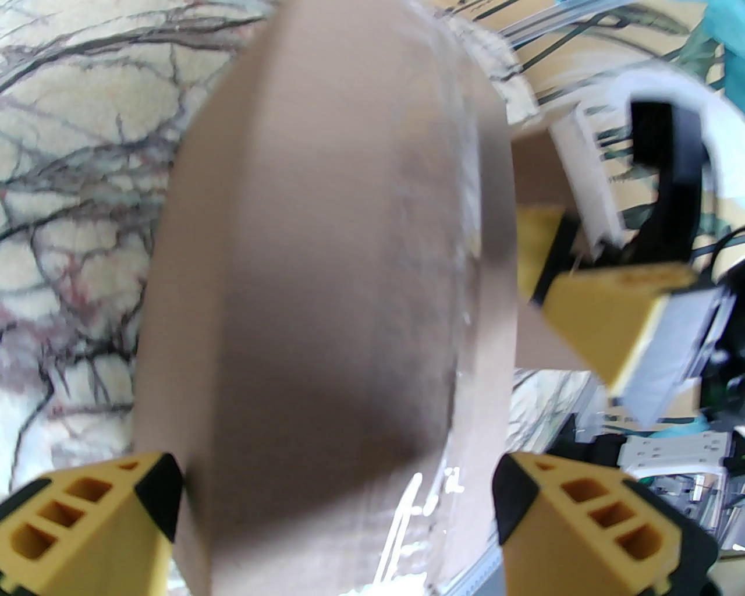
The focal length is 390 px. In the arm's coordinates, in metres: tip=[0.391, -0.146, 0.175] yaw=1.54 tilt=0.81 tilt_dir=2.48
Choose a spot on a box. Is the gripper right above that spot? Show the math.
Box: pixel (326, 291)
Spot straight below the gripper: (314, 463)
Offset right in the picture ≈ 0.003 m
Offset up in the picture ≈ 0.045 m
Picture right, in the arm's axes = (cos(yaw), sin(yaw)) = (cos(1.54), sin(1.54)) = (0.031, 1.000)
Picture up, in the arm's axes = (-sin(yaw), cos(yaw)) = (-1.000, 0.031)
Move = offset right × picture right + offset up × picture up = 0.003 × (0.031, 1.000) + 0.045 × (-1.000, 0.031) = (-0.045, 0.004) m
Goal = tip + move = (0.391, -0.146) + (-0.045, 0.004) = (0.346, -0.142) m
Distance to move = √((-0.045)² + 0.004²) = 0.045 m
Lined up (within 0.02 m)? 0.045 ≥ 0.02, so no
